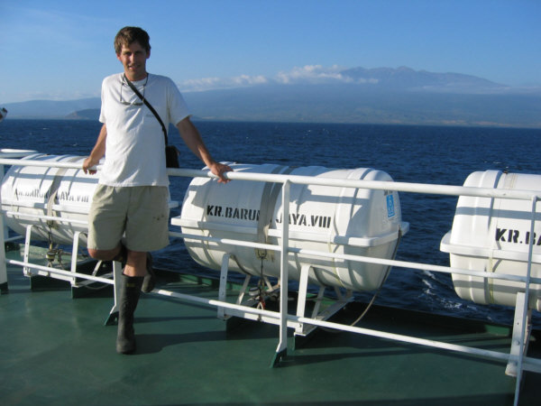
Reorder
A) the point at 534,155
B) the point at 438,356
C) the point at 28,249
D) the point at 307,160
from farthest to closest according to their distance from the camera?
the point at 534,155
the point at 307,160
the point at 28,249
the point at 438,356

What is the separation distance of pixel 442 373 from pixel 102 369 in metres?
2.18

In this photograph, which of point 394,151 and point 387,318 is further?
point 394,151

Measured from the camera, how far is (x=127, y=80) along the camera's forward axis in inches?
132

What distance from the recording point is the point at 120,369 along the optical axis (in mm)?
3270

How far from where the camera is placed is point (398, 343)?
3768mm

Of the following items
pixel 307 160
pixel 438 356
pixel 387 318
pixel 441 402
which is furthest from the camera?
pixel 307 160

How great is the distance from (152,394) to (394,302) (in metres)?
8.70

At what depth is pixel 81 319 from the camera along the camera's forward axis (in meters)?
4.13

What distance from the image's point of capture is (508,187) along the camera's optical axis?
11.0 feet

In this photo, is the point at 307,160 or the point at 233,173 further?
the point at 307,160

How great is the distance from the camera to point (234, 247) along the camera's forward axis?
4090 millimetres

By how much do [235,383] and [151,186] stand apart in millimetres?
1361

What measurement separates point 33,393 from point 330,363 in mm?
1842

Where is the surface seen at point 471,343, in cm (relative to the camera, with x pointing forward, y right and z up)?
(384, 151, -105)

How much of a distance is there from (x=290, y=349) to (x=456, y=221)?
1455mm

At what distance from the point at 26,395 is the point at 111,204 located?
3.99 ft

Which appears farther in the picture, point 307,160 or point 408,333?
point 307,160

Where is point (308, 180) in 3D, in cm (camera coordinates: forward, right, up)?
(312, 23, 13)

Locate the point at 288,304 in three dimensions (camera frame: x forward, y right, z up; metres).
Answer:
(4.80, 0.17, -0.95)

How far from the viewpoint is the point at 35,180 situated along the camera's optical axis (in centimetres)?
521

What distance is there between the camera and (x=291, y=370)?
3.32m

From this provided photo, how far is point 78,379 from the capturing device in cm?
314
